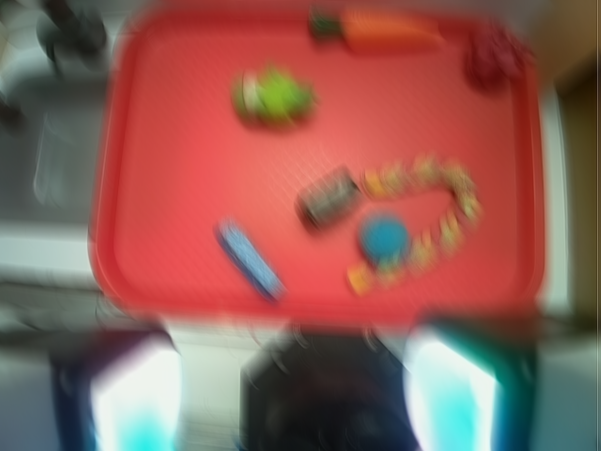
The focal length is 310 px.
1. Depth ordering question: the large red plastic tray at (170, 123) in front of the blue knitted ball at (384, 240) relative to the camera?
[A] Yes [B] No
B
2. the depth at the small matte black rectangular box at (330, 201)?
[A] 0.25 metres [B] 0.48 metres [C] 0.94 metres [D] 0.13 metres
A
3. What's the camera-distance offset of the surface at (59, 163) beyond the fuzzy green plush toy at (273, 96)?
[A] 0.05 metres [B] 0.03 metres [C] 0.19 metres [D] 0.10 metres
A
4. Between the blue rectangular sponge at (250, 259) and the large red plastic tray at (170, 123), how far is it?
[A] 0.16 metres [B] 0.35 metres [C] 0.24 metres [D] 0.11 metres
A
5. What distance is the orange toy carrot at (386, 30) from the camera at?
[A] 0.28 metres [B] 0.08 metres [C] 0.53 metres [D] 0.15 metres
A
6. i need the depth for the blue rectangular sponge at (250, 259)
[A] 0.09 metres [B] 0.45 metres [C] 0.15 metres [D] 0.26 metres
D
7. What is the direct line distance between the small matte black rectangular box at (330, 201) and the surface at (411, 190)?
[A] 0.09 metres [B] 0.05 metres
A
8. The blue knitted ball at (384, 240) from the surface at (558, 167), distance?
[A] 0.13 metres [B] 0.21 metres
B
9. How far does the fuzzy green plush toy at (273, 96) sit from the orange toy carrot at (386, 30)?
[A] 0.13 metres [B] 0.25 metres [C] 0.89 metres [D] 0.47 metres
A
